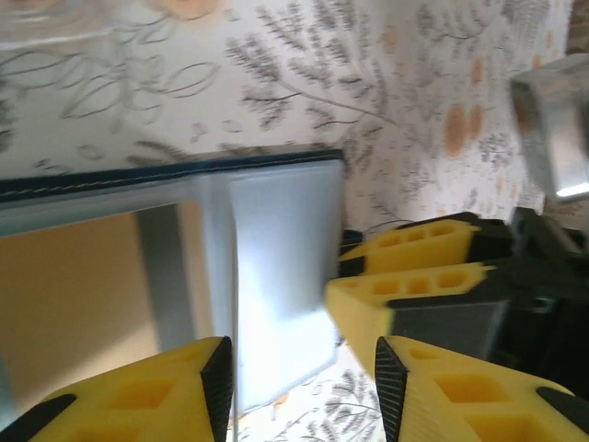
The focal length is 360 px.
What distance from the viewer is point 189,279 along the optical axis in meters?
0.115

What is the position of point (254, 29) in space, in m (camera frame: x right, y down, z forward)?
(-0.016, -0.070, 0.129)

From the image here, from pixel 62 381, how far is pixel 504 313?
0.129 metres

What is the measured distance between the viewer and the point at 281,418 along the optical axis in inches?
6.87

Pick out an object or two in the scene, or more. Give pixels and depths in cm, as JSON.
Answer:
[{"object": "grey-blue pocket", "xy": [281, 277], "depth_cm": 14.3}, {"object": "tan-orange card", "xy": [73, 294], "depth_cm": 9.3}]

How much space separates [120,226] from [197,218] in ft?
0.076

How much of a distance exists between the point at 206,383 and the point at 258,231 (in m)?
0.066

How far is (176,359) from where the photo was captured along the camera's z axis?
7.7 centimetres

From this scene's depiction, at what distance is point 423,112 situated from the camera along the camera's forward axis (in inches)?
8.97

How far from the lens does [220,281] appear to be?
124mm

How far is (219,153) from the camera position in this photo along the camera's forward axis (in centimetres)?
12.7

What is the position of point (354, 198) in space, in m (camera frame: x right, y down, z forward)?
(0.030, -0.012, 0.189)

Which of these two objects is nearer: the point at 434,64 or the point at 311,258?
the point at 311,258

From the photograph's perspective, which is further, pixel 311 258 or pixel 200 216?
pixel 311 258

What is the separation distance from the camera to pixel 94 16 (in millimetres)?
93

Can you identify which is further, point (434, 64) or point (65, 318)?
point (434, 64)

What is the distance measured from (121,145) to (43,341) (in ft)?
0.182

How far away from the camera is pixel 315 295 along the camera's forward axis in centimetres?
15.8
